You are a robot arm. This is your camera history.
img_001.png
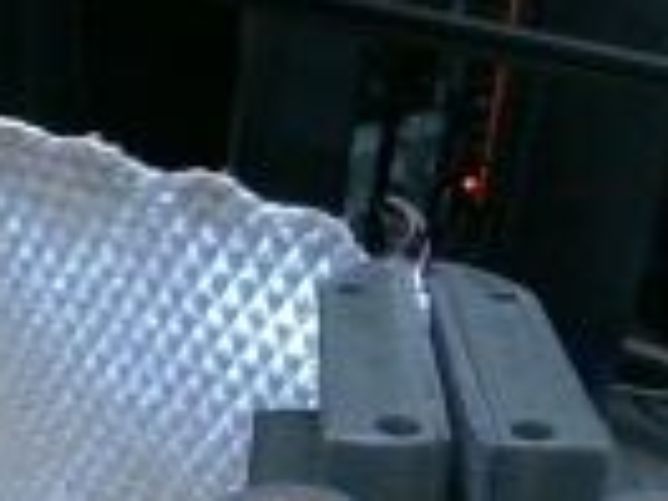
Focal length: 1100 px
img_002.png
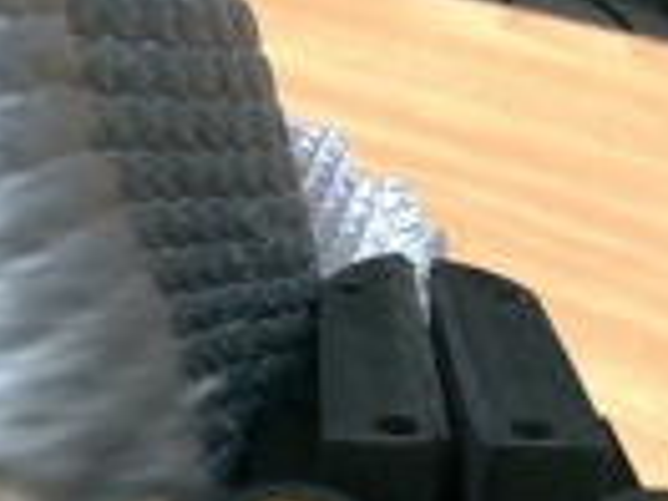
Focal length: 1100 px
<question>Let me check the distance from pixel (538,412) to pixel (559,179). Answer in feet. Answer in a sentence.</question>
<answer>They're about 0.8 ft apart.</answer>
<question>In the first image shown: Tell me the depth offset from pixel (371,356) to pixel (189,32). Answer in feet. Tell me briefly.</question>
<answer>5.2 ft more distance.</answer>
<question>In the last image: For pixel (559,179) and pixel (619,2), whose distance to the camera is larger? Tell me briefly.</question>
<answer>Pixel (619,2), by depth.</answer>
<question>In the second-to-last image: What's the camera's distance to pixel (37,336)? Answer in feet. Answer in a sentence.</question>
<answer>The depth is 0.5 ft.</answer>
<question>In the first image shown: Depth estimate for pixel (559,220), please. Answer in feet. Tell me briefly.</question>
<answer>Looks like 6.3 ft.</answer>
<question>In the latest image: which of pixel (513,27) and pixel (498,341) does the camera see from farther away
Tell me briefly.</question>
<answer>Farther: pixel (513,27)</answer>
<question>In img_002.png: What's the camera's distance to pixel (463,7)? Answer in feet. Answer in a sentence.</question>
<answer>It's 1.3 ft away.</answer>
